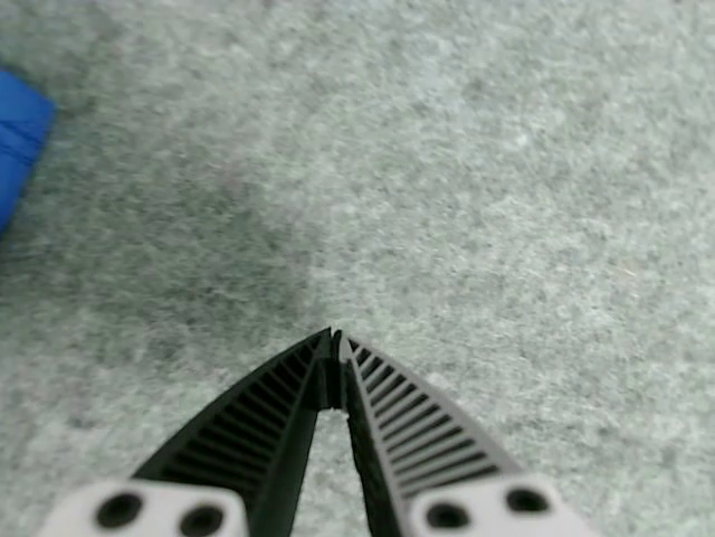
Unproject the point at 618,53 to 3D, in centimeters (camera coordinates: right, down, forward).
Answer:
(7.7, -6.3, 14.9)

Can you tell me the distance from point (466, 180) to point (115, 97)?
0.334 ft

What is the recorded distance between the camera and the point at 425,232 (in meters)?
0.144

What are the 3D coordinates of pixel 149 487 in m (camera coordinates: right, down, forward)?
(-0.030, 0.032, 0.074)

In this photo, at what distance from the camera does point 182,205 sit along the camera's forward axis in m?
0.143

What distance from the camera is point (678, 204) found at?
0.148 meters

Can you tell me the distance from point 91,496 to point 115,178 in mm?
96

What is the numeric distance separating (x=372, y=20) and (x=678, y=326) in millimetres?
125

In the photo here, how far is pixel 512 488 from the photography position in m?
0.073

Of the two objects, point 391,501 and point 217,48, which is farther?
point 217,48

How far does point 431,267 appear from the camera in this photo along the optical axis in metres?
0.144

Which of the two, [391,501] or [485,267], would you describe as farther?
[485,267]

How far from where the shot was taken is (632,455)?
14.5 centimetres

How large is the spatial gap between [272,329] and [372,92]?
74mm

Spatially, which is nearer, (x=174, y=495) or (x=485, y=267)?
(x=174, y=495)

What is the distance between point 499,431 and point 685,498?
5.8 centimetres

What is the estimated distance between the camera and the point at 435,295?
0.473 feet

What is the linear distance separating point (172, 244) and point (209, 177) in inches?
0.85

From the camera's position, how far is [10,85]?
12.8cm

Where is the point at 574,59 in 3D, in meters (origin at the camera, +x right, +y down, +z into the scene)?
(0.063, -0.061, 0.148)

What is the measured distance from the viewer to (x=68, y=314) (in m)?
0.140
